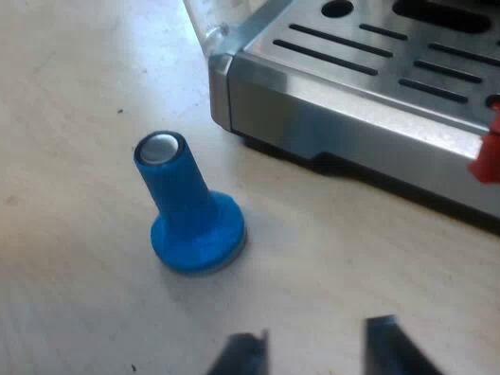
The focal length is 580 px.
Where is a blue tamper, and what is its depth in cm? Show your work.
Position in the image: (189, 213)
Edges: (177, 132), (206, 271)
Span in pixels = sqrt((206 - 177)^2 + (271 - 132)^2) = 142 px
Real span: about 7.3 cm
Distance from the camera = focal length * real span / span in pixels = 580 * 7.3 / 142 = 29.8 cm
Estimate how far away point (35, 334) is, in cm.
29.8
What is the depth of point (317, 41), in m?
0.318
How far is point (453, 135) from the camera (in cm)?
26.7
